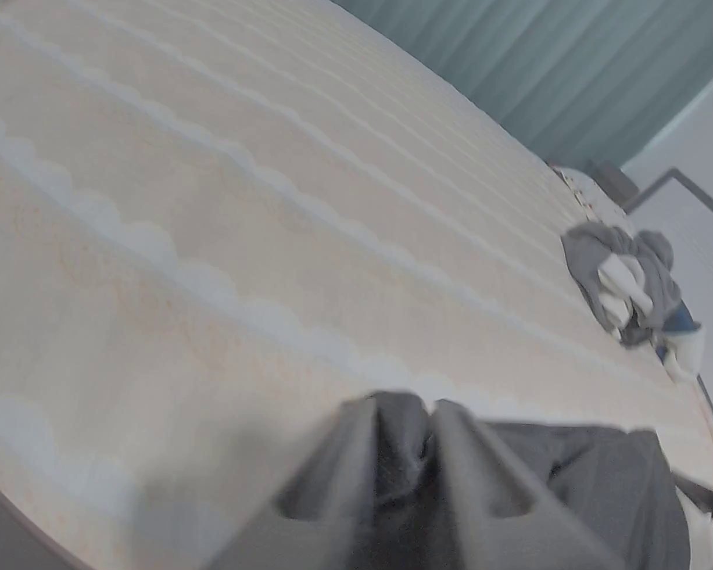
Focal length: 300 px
From the camera's viewpoint, the farther of point (177, 380) and point (147, 109) is point (147, 109).
Looking through the camera, point (136, 218) is about one hundred eleven millimetres away.
In this image, the depth of point (294, 409) is roughly one hundred seven millimetres.
The distance separating point (136, 218) and point (147, 109) is roughly eighty-three millimetres.
Measured from the camera, the closer of point (234, 347) and point (555, 126) is point (234, 347).
